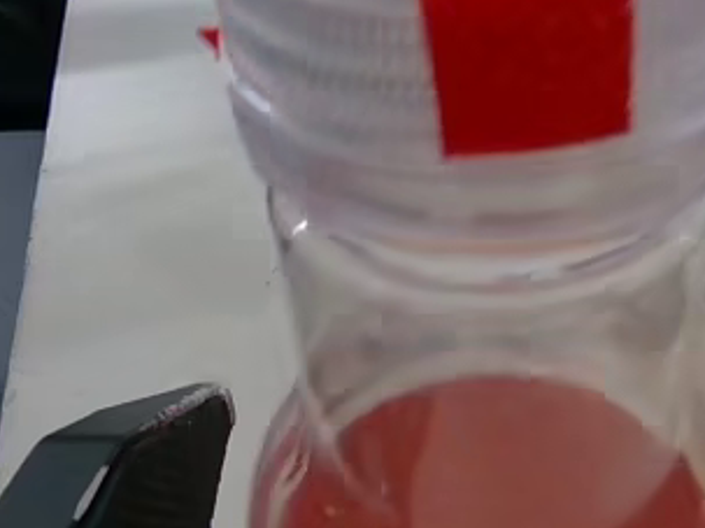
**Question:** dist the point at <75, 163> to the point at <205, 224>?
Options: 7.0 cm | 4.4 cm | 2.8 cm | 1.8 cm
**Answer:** 7.0 cm

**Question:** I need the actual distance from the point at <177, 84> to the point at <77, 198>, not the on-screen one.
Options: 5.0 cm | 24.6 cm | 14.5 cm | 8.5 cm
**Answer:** 8.5 cm

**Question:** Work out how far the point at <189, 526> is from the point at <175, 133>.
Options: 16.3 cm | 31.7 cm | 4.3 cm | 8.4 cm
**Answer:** 31.7 cm

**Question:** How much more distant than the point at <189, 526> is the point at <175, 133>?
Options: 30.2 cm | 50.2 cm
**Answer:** 30.2 cm

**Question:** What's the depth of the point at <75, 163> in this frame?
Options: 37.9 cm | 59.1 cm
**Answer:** 37.9 cm

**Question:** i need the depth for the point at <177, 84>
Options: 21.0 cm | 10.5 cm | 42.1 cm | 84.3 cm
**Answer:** 42.1 cm

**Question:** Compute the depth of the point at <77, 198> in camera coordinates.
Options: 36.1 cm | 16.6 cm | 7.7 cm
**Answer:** 36.1 cm

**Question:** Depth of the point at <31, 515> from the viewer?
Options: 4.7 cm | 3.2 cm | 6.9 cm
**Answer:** 6.9 cm

